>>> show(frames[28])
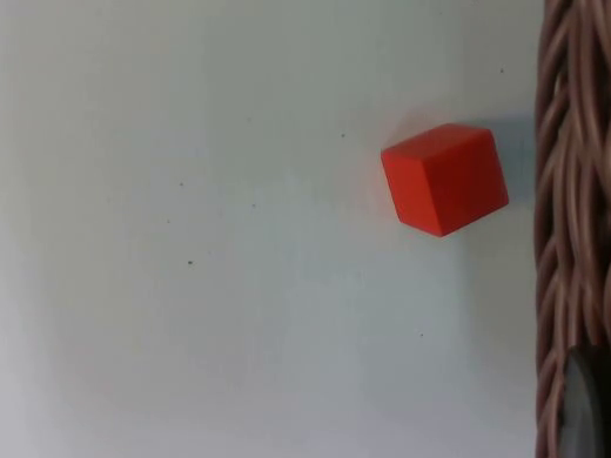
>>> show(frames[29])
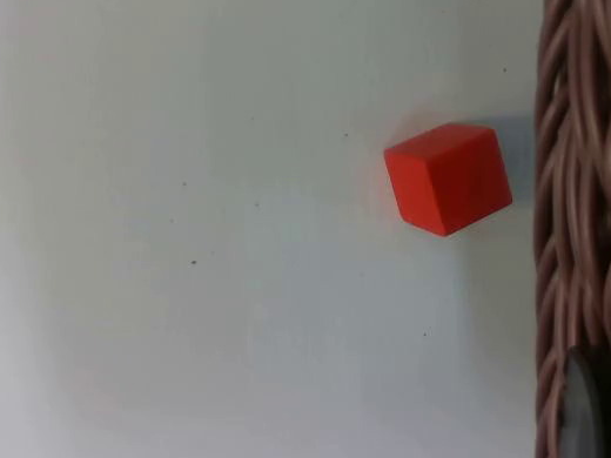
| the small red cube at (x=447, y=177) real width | 39 millimeters |
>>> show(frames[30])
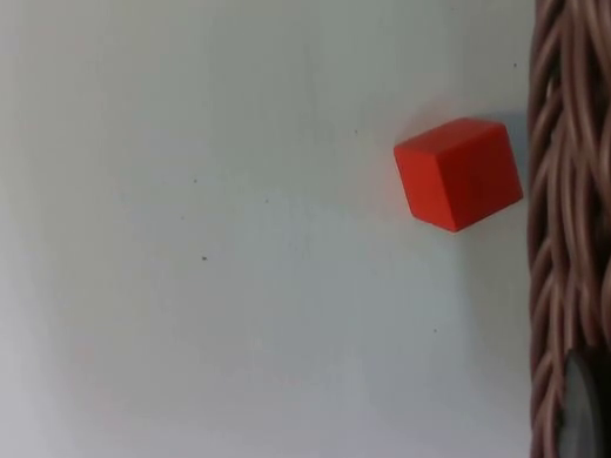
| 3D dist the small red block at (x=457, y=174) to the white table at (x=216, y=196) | 78 millimeters |
